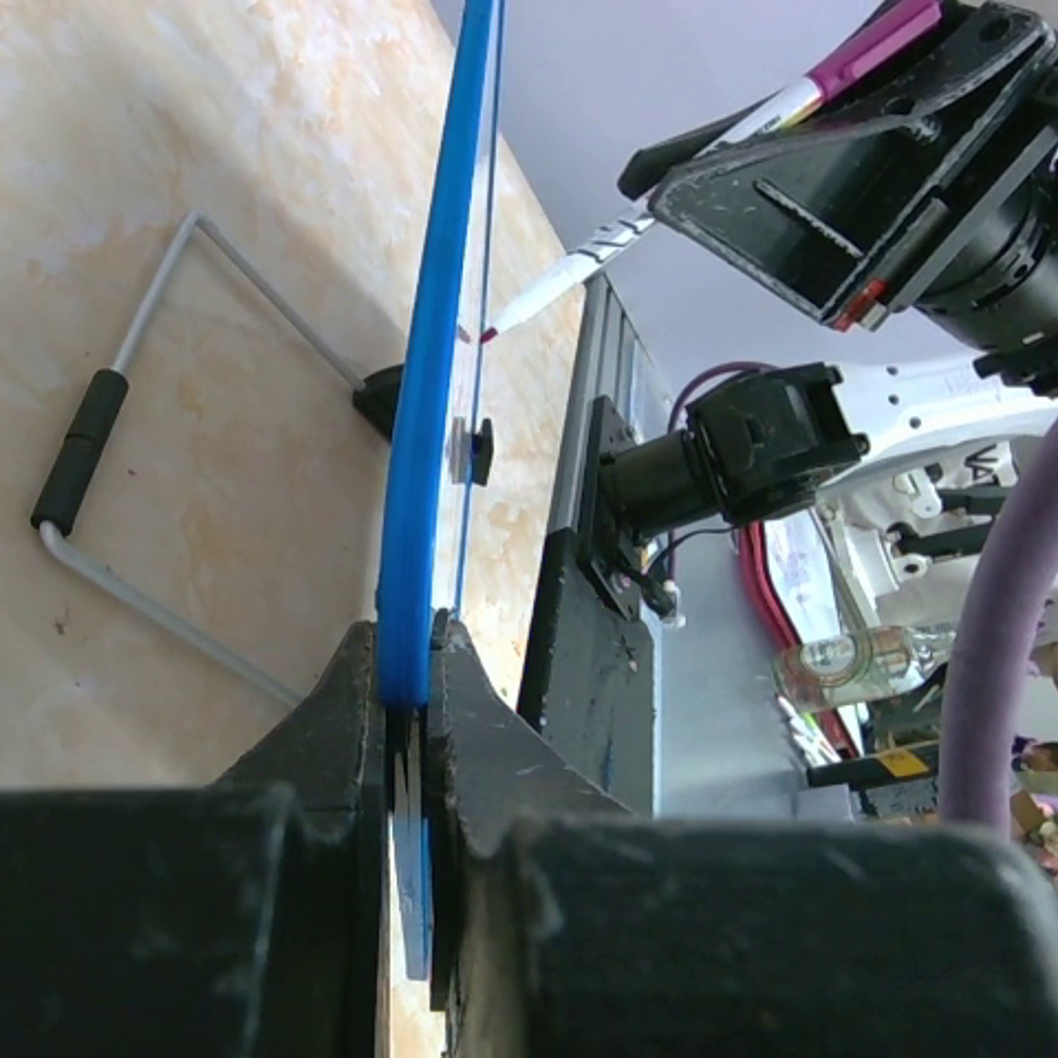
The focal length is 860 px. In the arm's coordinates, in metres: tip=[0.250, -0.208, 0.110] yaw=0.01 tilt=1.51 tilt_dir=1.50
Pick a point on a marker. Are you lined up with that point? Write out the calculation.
Marker: at (893, 38)
Going straight down, the gripper lands at: (68, 764)
Gap right in the picture ~ 0.089 m
Gap up in the picture ~ 0.203 m
Picture right, in the arm's axes = (cos(yaw), sin(yaw)) = (cos(0.01), sin(0.01)) = (1.000, 0.010)
Picture up, in the arm's axes = (-sin(yaw), cos(yaw)) = (-0.010, 1.000)
Move = gap right * picture right + gap up * picture up = 0.089 * (1.000, 0.010) + 0.203 * (-0.010, 1.000) = (0.087, 0.204) m
Goal = tip + move = (0.250, -0.208) + (0.087, 0.204) = (0.337, -0.004) m
Distance to move = sqrt(0.087**2 + 0.204**2) = 0.222 m
Lined up (within 0.02 m)? 0.222 >= 0.02, so no
